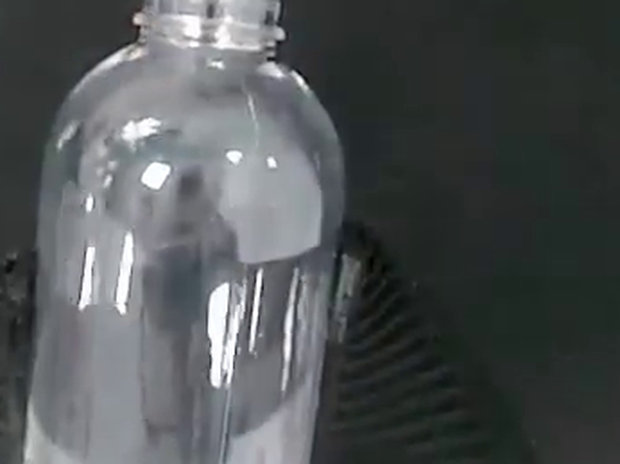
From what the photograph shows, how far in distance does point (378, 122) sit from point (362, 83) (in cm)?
1.1

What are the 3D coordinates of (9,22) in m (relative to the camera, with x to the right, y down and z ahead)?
(-0.065, -0.045, 0.166)

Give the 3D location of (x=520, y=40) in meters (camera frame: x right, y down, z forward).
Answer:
(0.046, -0.043, 0.186)

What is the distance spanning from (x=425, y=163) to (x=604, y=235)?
5.1cm

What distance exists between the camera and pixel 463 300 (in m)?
0.22

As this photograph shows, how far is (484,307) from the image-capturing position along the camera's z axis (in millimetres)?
223

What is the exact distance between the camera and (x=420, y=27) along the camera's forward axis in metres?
0.18

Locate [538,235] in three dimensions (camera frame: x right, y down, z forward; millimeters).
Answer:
(56, 0, 214)

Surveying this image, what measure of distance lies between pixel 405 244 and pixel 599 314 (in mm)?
57

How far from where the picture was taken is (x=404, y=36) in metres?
0.18

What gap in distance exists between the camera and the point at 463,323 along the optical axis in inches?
8.87

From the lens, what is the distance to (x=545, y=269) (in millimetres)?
219

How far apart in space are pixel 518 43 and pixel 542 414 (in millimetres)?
110

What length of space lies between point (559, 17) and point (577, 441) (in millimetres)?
127

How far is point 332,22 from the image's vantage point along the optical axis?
0.18 meters

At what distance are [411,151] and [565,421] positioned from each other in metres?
0.10

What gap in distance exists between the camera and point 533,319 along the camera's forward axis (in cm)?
22.7

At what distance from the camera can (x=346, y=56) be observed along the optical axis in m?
0.18
